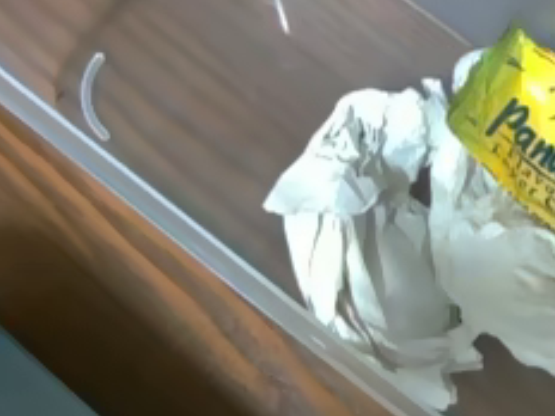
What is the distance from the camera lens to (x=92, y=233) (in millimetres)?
277

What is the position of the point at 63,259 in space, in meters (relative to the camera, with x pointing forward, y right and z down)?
(0.275, -0.068, 0.018)

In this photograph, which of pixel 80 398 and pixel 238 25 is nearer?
pixel 80 398

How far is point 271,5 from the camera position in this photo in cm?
29.3

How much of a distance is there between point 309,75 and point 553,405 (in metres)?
0.143

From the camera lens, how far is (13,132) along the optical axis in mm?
289

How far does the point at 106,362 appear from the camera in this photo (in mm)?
264

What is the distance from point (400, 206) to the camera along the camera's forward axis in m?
0.237

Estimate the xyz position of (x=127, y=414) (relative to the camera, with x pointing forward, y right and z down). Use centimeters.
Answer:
(25.8, -4.7, 6.7)

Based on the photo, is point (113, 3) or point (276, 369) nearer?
point (276, 369)

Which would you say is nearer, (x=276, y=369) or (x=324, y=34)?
(x=276, y=369)

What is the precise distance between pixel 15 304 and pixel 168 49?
0.331ft

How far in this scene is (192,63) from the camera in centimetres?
28.9

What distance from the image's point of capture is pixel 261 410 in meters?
0.254

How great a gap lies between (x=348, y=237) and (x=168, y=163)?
83 millimetres

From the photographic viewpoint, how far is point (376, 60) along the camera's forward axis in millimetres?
283

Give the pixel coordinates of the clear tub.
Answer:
(221, 72)

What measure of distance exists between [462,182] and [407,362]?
2.21 inches
